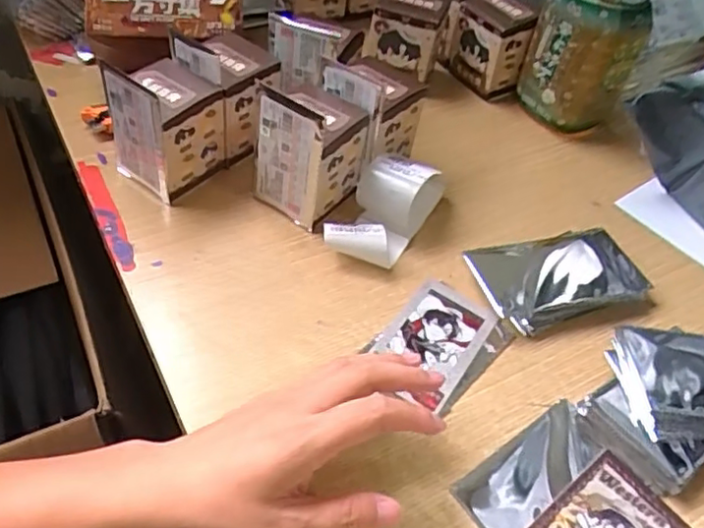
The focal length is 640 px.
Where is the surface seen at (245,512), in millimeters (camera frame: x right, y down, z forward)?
(-58, 134, 345)

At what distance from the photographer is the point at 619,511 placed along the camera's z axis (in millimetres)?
431

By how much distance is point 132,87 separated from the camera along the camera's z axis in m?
0.497

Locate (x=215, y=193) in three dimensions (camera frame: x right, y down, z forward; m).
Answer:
(-0.129, -0.067, 0.589)

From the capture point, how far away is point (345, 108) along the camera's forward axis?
550 mm

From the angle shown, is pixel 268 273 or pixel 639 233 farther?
pixel 639 233

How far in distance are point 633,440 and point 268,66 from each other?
16.83 inches

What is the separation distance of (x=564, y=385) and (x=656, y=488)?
86 millimetres

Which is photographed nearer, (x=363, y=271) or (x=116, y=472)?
(x=116, y=472)

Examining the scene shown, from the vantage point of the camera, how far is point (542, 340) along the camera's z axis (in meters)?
0.520

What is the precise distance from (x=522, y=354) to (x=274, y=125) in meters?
0.267

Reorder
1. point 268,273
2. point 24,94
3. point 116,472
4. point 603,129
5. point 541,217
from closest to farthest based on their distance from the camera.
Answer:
point 116,472
point 268,273
point 541,217
point 603,129
point 24,94

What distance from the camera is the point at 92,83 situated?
694 mm

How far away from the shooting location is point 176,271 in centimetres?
51.8

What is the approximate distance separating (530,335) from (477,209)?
0.159 meters

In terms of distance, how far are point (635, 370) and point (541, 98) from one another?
1.094 ft

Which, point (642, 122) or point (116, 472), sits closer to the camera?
point (116, 472)

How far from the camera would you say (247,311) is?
0.500 m

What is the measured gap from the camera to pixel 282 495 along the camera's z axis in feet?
1.157

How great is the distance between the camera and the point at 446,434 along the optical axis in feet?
1.474

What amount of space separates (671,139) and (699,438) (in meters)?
0.301

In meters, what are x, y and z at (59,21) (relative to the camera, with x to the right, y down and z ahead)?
(-0.362, -0.301, 0.748)

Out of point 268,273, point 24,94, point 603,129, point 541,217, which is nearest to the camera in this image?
point 268,273
